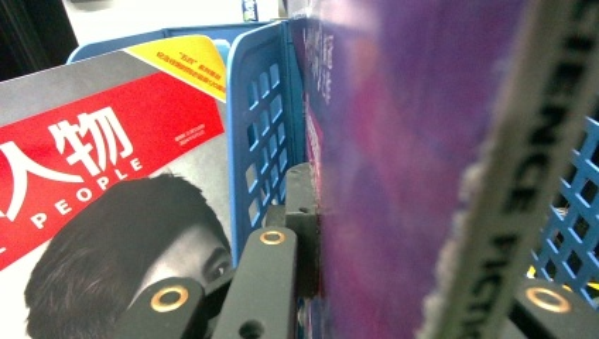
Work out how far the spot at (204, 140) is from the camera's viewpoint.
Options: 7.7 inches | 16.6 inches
7.7 inches
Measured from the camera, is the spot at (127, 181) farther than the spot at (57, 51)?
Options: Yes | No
No
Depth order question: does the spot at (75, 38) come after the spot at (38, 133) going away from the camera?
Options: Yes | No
Yes
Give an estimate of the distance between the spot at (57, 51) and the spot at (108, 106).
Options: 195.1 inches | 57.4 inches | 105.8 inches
57.4 inches
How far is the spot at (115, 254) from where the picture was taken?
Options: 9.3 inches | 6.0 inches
6.0 inches
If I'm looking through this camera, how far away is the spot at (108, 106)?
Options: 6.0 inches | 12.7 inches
6.0 inches
